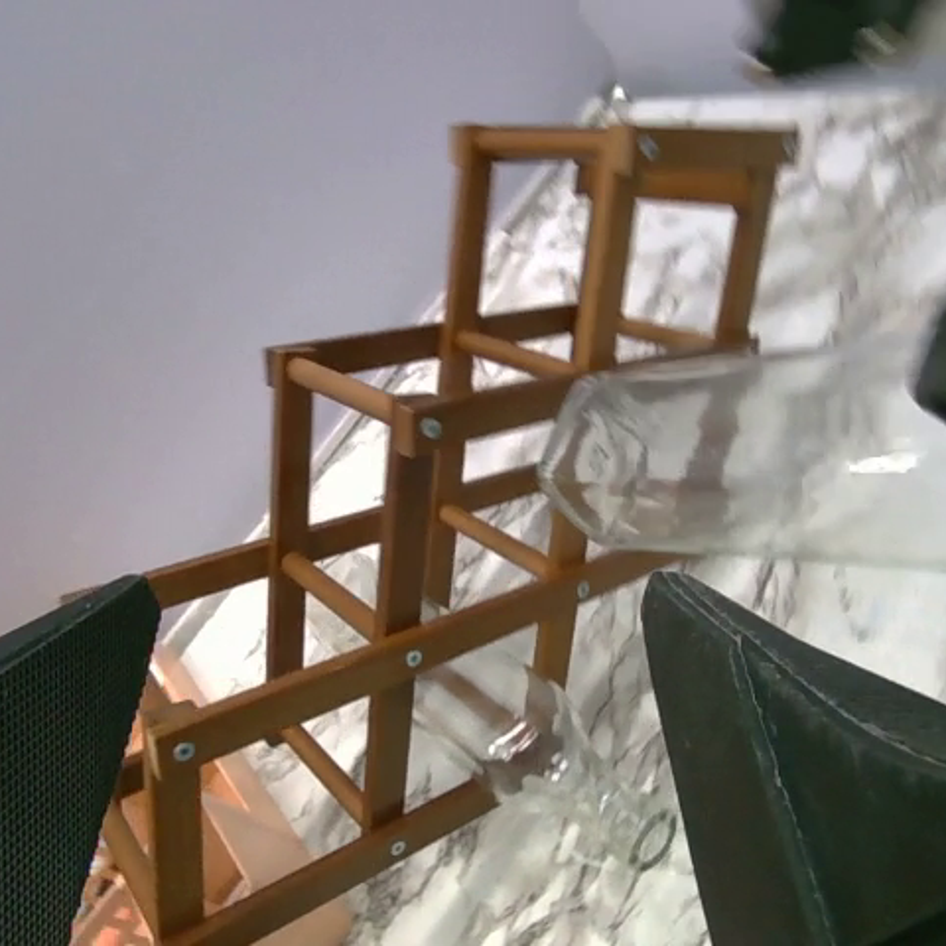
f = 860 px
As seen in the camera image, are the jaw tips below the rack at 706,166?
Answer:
yes
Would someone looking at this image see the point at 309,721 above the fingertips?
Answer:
no
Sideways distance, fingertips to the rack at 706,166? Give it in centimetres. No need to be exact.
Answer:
13 right
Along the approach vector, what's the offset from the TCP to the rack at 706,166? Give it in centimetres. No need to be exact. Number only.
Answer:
26
